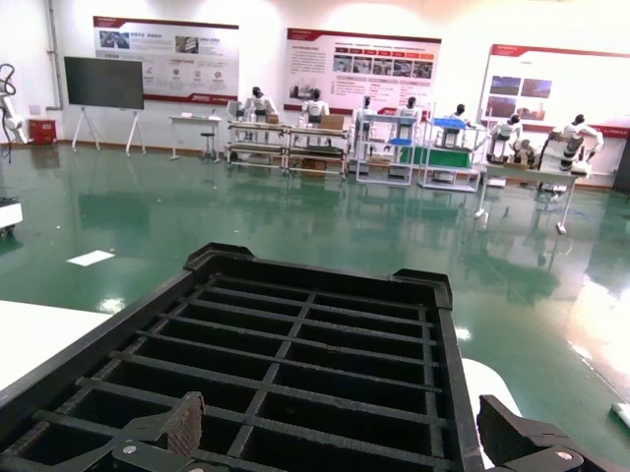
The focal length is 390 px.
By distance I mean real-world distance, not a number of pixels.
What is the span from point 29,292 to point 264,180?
3.855 m

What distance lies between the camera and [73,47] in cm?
652.9

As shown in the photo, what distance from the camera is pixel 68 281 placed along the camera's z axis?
234.9 cm

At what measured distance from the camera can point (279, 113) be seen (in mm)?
6483

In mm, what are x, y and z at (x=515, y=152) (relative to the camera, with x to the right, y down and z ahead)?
(2625, -1135, 5074)

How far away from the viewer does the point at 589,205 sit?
19.209 feet

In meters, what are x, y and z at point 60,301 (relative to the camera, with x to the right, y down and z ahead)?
(-1.425, 0.350, 2.121)

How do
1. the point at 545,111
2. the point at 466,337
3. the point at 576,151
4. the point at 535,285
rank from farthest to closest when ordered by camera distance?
the point at 545,111
the point at 576,151
the point at 535,285
the point at 466,337

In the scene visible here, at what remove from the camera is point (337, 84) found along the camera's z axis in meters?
6.445

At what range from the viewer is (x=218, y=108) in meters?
6.608

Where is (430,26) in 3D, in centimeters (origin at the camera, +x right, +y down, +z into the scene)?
(178.9, -335.1, 602.3)

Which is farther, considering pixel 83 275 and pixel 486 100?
pixel 486 100

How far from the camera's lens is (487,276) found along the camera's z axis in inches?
118.45

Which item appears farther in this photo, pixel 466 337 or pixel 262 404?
pixel 466 337

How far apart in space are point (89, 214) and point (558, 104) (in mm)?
6694

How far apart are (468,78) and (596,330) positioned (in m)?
5.003

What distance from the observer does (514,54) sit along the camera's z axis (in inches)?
233.77

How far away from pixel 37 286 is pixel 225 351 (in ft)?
8.027

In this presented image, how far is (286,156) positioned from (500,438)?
6.241 meters

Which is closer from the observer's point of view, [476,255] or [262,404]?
[262,404]

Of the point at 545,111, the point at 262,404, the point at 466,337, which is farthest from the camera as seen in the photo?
the point at 545,111

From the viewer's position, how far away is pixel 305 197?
5.095 metres

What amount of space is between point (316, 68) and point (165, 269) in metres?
4.970
